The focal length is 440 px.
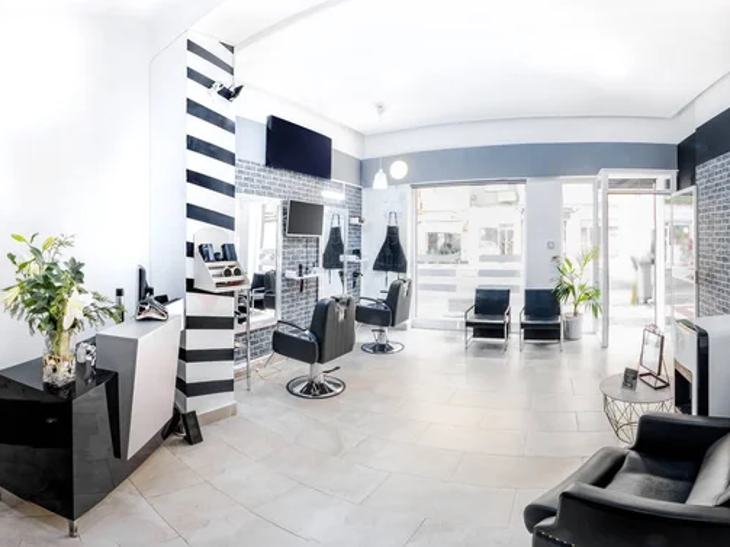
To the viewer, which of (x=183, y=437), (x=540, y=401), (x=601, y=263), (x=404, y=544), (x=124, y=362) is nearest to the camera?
(x=404, y=544)

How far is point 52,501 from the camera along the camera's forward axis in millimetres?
2275

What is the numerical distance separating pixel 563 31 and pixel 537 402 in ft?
10.6

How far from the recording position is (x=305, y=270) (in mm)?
5868

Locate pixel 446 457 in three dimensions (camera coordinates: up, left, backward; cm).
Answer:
(-122, -54, -292)

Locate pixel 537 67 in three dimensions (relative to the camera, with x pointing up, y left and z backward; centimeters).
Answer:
(209, -176, -440)

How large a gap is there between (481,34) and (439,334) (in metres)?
4.29

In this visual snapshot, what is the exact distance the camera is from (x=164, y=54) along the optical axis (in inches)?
142

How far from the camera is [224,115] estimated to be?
366cm

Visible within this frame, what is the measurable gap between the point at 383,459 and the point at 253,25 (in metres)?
3.28

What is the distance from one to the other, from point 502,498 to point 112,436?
219 centimetres

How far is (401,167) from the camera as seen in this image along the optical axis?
712 centimetres

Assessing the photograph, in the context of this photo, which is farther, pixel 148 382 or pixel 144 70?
pixel 144 70

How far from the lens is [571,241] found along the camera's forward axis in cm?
665

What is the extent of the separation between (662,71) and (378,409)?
4417 mm

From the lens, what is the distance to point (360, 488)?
8.45 ft

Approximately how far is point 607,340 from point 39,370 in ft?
19.9

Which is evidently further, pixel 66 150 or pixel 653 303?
pixel 653 303

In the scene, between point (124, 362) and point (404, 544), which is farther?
point (124, 362)

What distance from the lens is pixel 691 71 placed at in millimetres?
4348

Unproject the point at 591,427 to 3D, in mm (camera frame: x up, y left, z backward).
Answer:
(-1188, -1750, -3322)

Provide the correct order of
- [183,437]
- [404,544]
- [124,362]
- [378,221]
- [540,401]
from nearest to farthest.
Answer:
[404,544] → [124,362] → [183,437] → [540,401] → [378,221]

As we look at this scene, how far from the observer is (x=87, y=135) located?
3.64 meters
